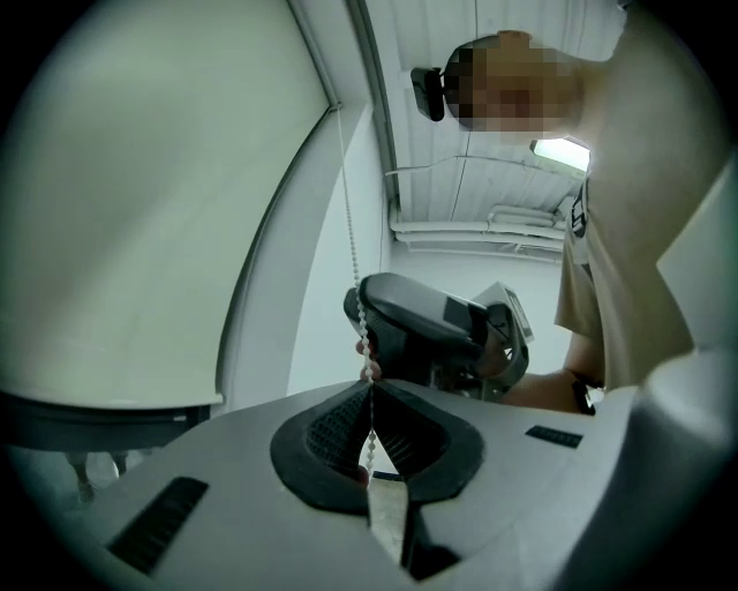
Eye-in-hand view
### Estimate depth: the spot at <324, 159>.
0.51 m

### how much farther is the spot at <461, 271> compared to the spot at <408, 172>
0.64 m

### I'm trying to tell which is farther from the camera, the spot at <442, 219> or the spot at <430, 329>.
the spot at <442, 219>

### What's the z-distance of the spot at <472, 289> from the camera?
1.85 m

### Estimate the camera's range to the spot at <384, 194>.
1.50 m

